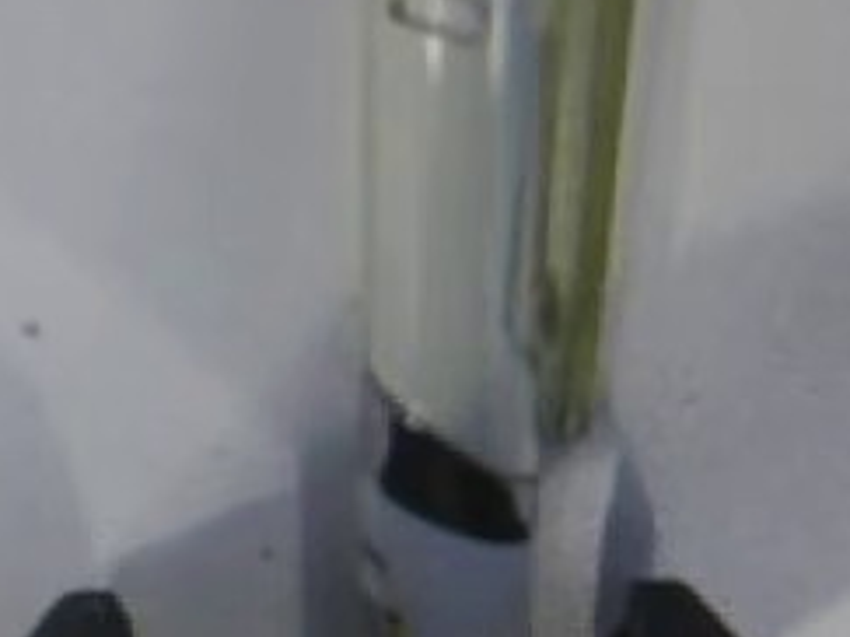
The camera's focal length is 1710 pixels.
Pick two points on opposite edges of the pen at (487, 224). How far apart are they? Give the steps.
True span ≈ 1.5 cm
Edge pixels: (364, 224), (612, 226)
Span in the image = √((612 - 364)² + (226 - 224)²) = 248 px
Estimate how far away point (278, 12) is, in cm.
10.2
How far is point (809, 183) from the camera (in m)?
0.11
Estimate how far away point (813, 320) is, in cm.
11.0
